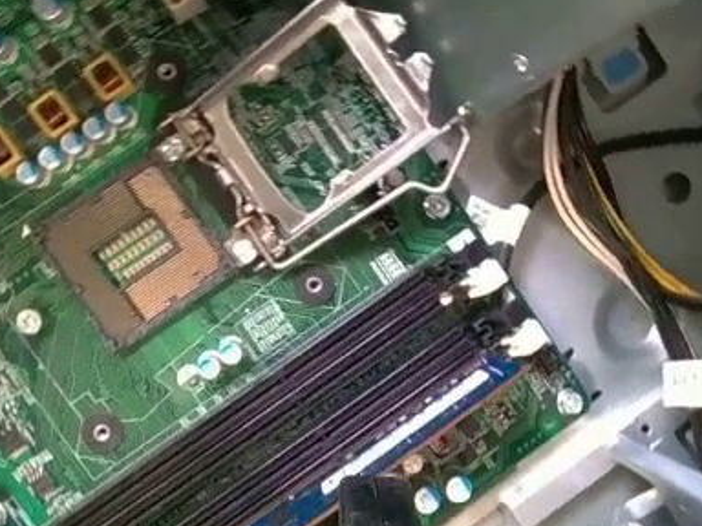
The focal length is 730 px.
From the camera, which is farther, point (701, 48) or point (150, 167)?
point (701, 48)

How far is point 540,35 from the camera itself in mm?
138

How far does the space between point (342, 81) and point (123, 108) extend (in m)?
0.06

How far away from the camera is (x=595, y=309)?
233 millimetres

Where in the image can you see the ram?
[415, 419]

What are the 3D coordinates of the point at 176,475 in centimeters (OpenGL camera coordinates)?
(-5.0, -6.1, -20.2)

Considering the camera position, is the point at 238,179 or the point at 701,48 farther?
the point at 701,48

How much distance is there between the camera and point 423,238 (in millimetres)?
216

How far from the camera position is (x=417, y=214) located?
0.708ft

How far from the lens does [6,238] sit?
20.2cm

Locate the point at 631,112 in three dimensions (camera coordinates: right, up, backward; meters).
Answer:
(0.089, 0.048, -0.234)

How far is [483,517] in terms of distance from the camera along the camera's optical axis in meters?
0.23

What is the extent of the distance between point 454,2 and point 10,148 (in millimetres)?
124

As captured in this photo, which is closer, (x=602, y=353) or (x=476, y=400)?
(x=476, y=400)

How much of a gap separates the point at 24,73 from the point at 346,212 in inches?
3.93

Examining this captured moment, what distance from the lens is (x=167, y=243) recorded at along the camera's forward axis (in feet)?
0.68

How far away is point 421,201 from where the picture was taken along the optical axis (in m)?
0.22

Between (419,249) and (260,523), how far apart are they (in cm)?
9.0

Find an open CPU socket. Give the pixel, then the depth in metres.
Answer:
[297,132], 0.212 metres
